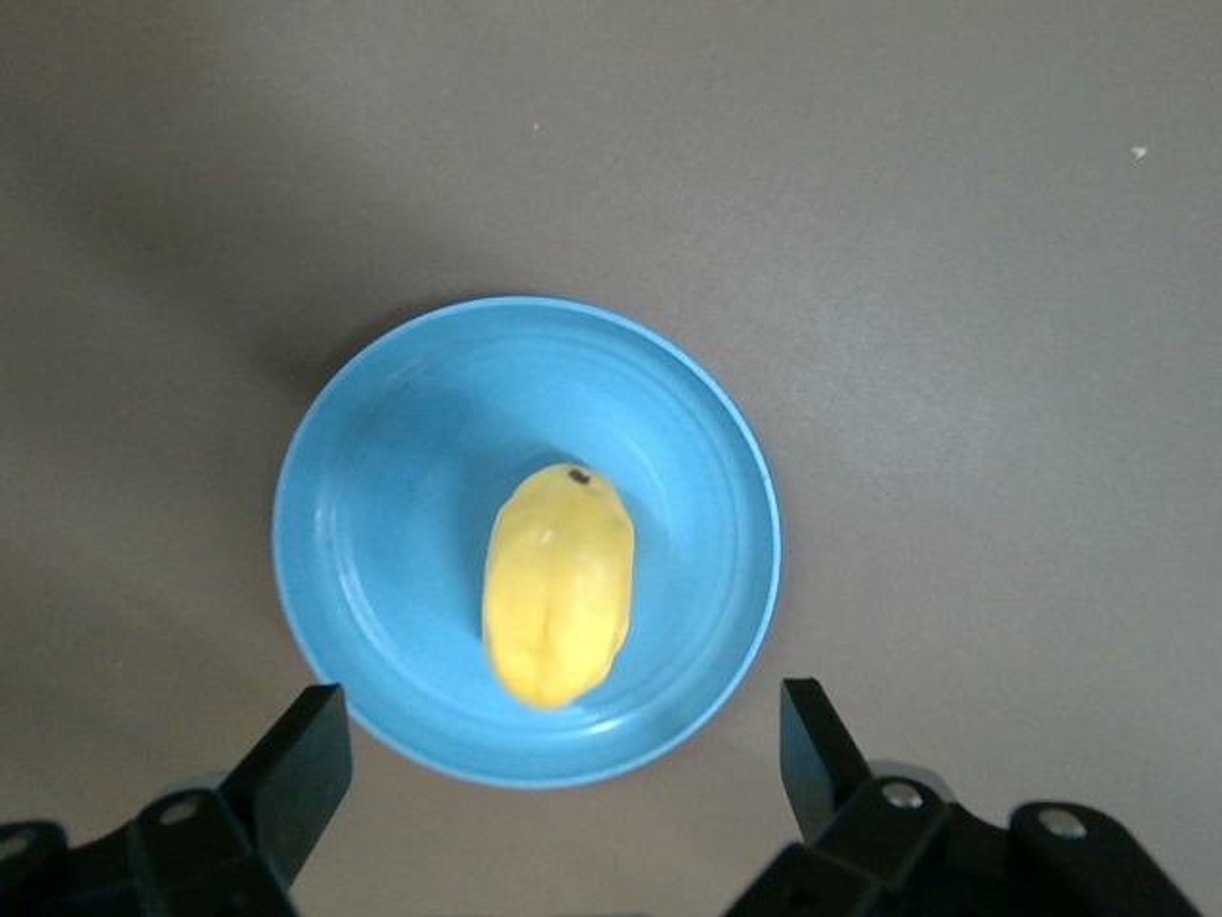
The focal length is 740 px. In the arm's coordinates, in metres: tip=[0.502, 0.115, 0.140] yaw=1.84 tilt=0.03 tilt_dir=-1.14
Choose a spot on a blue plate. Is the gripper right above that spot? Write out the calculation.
Blue plate: at (382, 516)
Where the gripper would land: (588, 611)
Offset right in the picture ≈ -0.085 m
Offset up in the picture ≈ 0.022 m
Picture right, in the arm's axes = (cos(yaw), sin(yaw)) = (cos(1.84), sin(1.84)) = (-0.266, 0.964)
Picture up, in the arm's axes = (-sin(yaw), cos(yaw)) = (-0.964, -0.266)
Move = offset right · picture right + offset up · picture up = -0.085 · (-0.266, 0.964) + 0.022 · (-0.964, -0.266) = (0.001, -0.088) m
Target = tip + move = (0.502, 0.115) + (0.001, -0.088) = (0.503, 0.027) m
Length of the move = √(0.001² + (-0.088)²) = 0.088 m
Lined up (within 0.02 m)? 0.088 ≥ 0.02, so no
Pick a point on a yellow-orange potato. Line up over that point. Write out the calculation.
Yellow-orange potato: at (556, 585)
Where the gripper would land: (588, 611)
Offset right in the picture ≈ -0.010 m
Offset up in the picture ≈ 0.010 m
Picture right, in the arm's axes = (cos(yaw), sin(yaw)) = (cos(1.84), sin(1.84)) = (-0.266, 0.964)
Picture up, in the arm's axes = (-sin(yaw), cos(yaw)) = (-0.964, -0.266)
Move = offset right · picture right + offset up · picture up = -0.010 · (-0.266, 0.964) + 0.010 · (-0.964, -0.266) = (-0.007, -0.012) m
Target = tip + move = (0.502, 0.115) + (-0.007, -0.012) = (0.495, 0.103) m
Length of the move = √((-0.007)² + (-0.012)²) = 0.014 m
Already lined up (within 0.02 m)? 0.014 < 0.02, so yes
